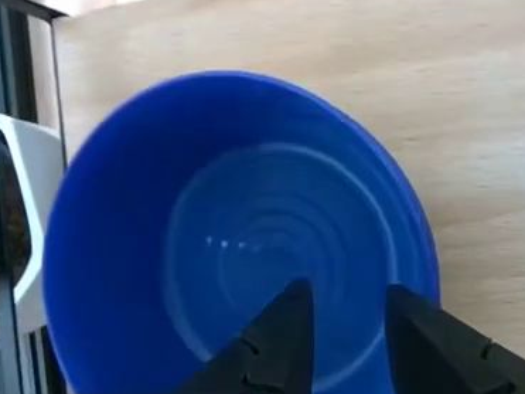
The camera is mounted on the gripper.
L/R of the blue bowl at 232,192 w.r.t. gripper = left
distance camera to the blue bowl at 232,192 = 16.7 cm
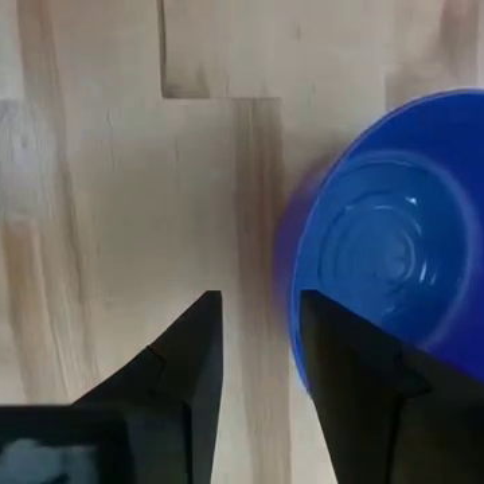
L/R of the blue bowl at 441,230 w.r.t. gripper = right
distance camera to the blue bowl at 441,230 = 17.0 cm
